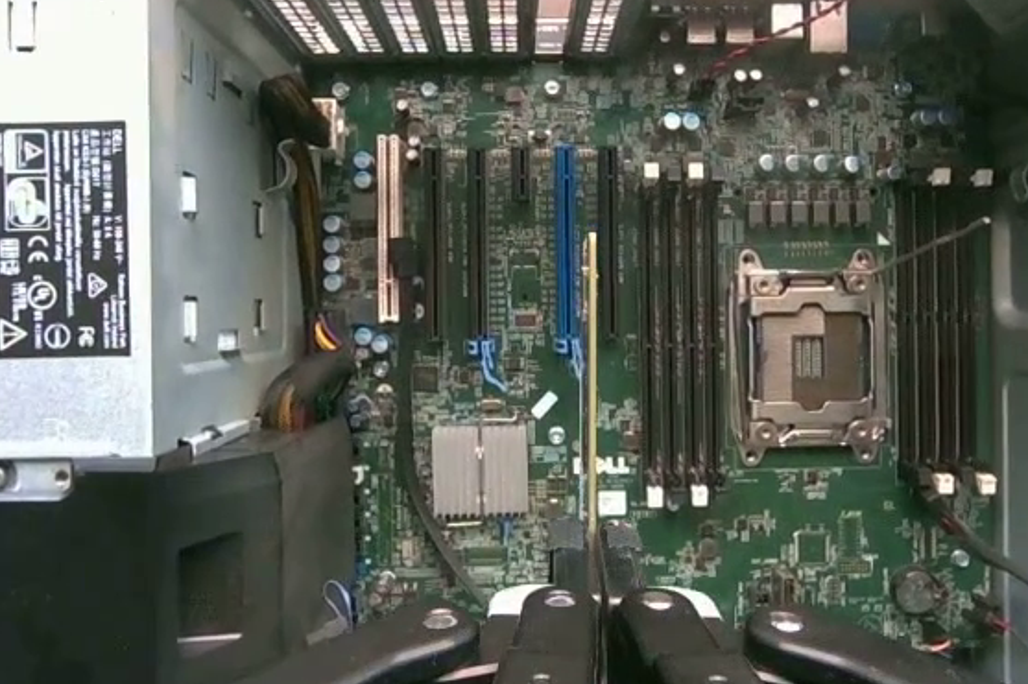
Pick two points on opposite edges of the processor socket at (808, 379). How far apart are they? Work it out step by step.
Real size ≈ 8.2 cm
Endpoints: (807, 272), (810, 446)
Size in the image = √((810 - 807)² + (446 - 272)²) = 174 px
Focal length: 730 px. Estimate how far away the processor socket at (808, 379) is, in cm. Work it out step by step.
Depth = focal length × real size / size in the image = 730 × 8.2 / 174 = 34.4 cm
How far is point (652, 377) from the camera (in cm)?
34.1
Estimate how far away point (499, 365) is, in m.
0.34
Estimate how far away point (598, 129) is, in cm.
34.6
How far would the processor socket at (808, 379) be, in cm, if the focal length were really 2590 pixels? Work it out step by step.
Depth = focal length × real size / size in the image = 2590 × 8.2 / 174 = 122.1 cm
